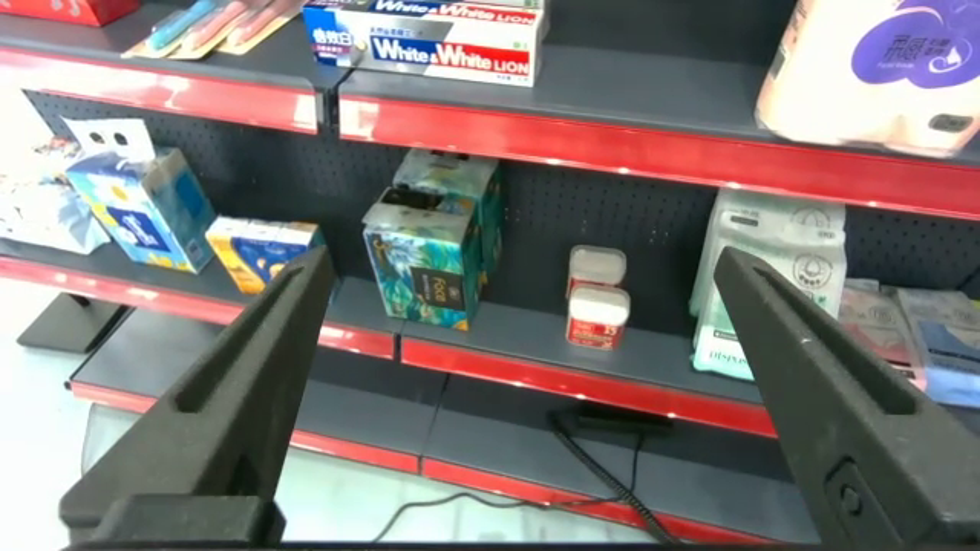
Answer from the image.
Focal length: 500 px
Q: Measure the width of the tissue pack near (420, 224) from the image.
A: 15.1 centimeters.
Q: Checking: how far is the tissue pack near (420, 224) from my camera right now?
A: 62.2 centimeters.
